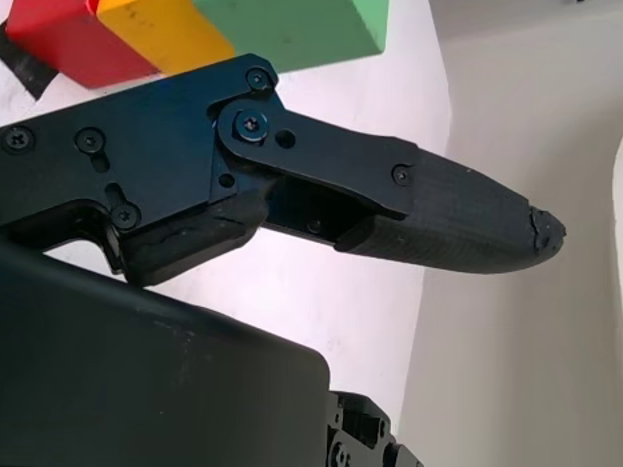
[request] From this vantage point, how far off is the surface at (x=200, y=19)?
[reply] about 18.1 centimeters
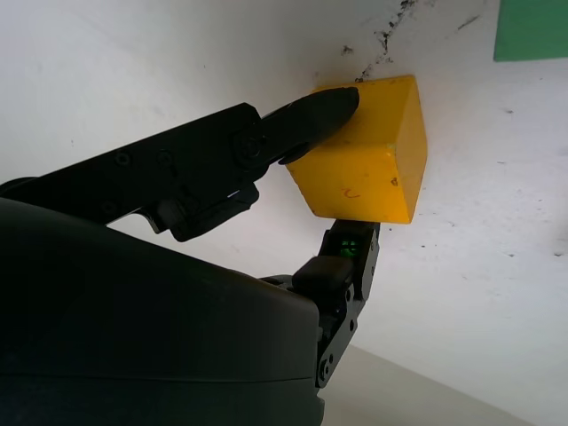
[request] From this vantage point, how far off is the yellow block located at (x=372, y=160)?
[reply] about 13.1 centimeters
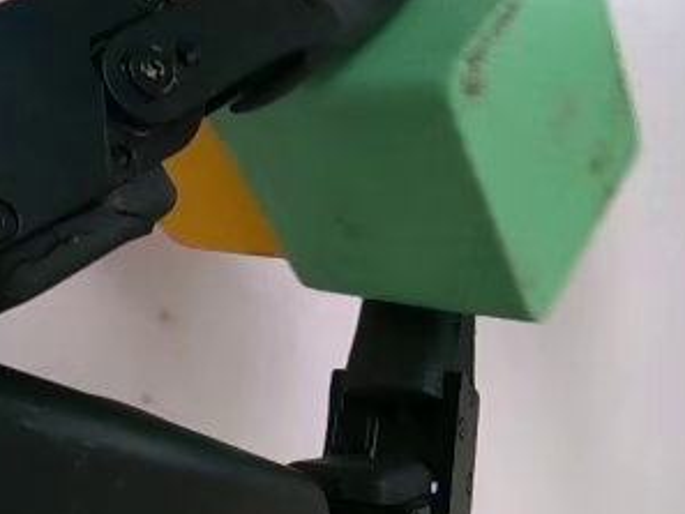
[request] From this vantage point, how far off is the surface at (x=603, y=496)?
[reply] about 53.5 centimeters
